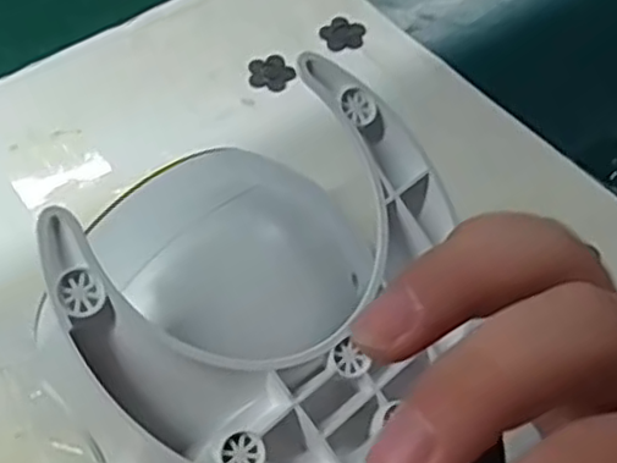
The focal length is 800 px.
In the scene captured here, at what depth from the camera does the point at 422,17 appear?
19.28 inches

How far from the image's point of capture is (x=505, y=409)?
0.123 meters

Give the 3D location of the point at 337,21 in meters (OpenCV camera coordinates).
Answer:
(0.017, -0.123, 0.477)

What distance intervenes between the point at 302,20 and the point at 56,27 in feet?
0.495

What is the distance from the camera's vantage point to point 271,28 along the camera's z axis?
481 millimetres

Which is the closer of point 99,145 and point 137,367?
point 137,367

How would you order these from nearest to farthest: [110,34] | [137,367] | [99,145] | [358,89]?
[137,367] < [358,89] < [99,145] < [110,34]

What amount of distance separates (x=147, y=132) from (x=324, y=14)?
0.440 feet

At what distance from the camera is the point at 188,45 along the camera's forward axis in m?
0.476

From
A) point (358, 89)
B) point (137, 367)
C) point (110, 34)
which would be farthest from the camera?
point (110, 34)

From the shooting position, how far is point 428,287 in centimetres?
13.9

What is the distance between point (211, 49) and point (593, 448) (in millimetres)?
389

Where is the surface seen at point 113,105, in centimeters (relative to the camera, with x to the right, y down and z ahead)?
(-10.7, -6.8, 43.9)

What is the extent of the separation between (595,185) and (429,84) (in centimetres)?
10.6

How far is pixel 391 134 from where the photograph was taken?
0.789 feet

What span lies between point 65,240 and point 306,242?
2.96 inches

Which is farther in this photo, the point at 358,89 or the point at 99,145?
the point at 99,145

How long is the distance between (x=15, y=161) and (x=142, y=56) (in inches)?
3.99

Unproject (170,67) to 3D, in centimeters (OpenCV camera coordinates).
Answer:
(-7.9, -9.3, 46.2)

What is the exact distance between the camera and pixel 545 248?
145 mm

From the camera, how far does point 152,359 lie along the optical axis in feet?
0.653

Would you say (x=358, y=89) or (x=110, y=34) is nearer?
(x=358, y=89)

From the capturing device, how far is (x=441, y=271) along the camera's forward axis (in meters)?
0.140
